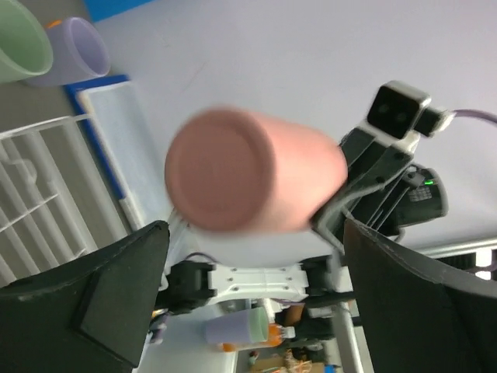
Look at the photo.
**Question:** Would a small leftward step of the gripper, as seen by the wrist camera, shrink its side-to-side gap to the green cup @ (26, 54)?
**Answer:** yes

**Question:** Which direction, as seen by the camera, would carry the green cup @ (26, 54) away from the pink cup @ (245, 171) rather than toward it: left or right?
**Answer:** left

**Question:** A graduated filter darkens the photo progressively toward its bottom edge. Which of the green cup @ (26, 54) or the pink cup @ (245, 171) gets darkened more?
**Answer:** the pink cup

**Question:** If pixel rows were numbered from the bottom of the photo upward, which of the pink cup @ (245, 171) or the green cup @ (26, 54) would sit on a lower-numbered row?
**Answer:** the pink cup

